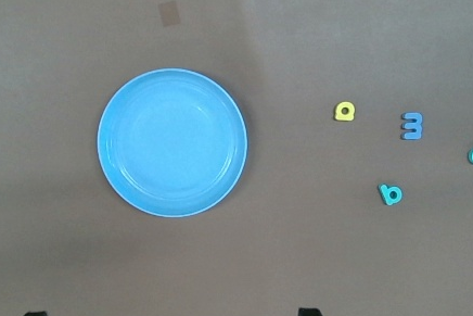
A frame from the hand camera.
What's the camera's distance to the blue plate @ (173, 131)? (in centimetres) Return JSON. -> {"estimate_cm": 57.3}
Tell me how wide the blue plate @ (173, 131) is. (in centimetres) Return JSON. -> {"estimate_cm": 19.7}
